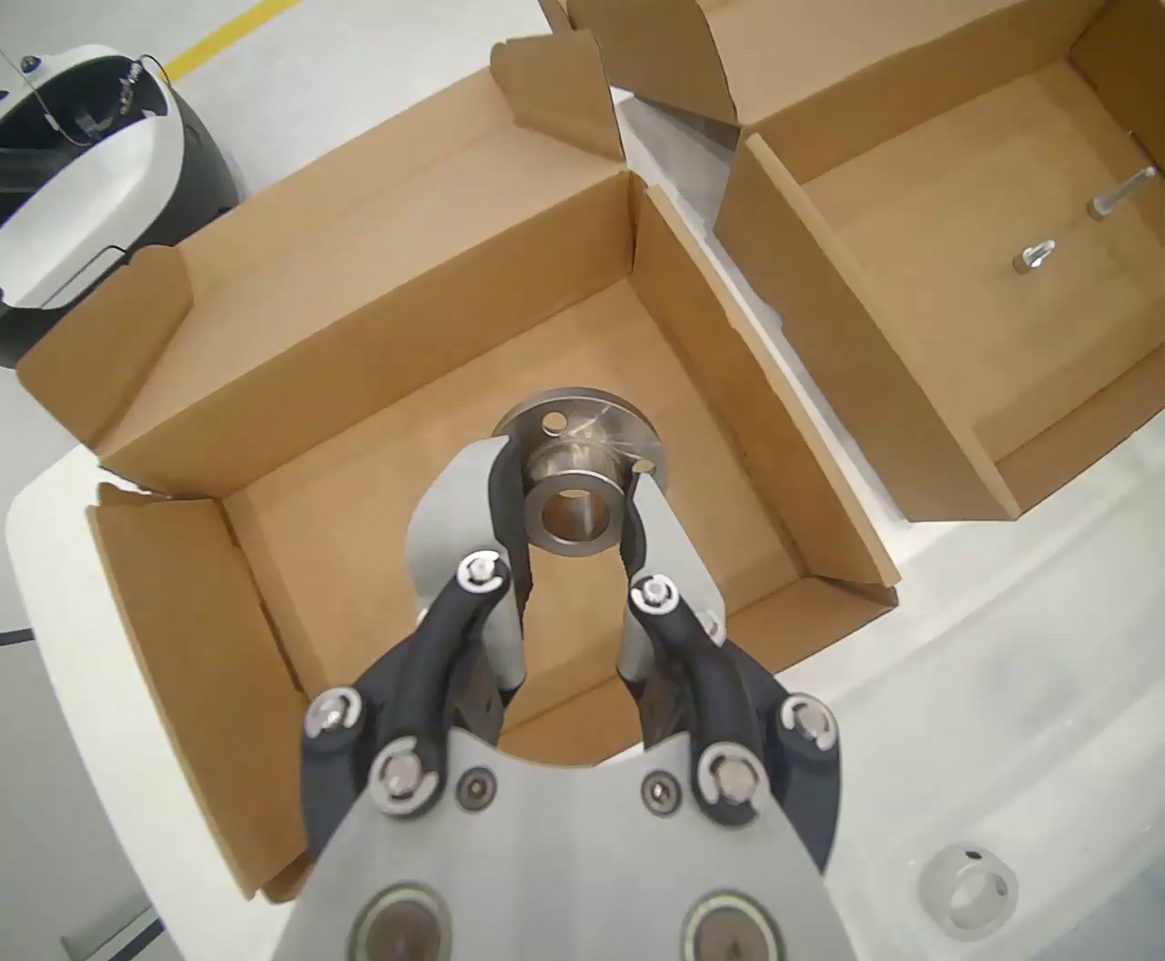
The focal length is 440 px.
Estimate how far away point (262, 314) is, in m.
0.250
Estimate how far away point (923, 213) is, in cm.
24.9
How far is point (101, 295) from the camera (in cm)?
26.0
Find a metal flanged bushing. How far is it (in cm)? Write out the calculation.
Position in the image: (584, 441)
Edges: (561, 389), (613, 545)
Apparent size = √((613 − 561)² + (545 − 389)²) = 164 px
Physical size ≈ 4.7 cm
Depth = focal length × physical size ÷ apparent size = 440 × 4.7 ÷ 164 = 12.6 cm
